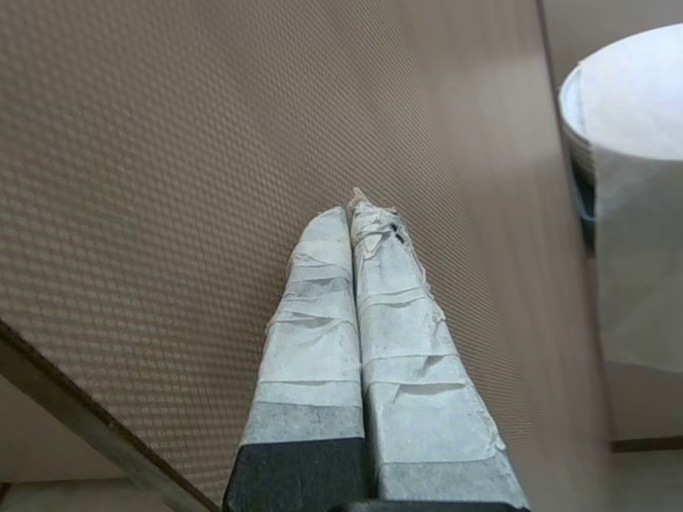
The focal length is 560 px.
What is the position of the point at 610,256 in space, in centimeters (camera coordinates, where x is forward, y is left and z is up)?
(58.7, -27.3, -0.1)

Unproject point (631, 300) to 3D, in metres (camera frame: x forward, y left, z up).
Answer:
(0.618, -0.309, -0.047)

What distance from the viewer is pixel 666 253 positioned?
574 millimetres

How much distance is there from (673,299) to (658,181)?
0.14 m

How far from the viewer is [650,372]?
0.70m

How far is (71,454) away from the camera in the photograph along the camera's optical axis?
3.506ft

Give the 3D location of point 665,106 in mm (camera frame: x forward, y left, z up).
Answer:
(588, -329, 153)

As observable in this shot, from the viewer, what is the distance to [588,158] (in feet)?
1.92

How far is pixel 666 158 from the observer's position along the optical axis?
0.54m

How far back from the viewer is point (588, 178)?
0.59m

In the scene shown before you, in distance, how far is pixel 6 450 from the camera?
1.11 meters

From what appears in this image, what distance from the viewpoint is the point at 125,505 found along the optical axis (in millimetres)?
1131

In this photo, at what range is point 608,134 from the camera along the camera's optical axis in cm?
58.0
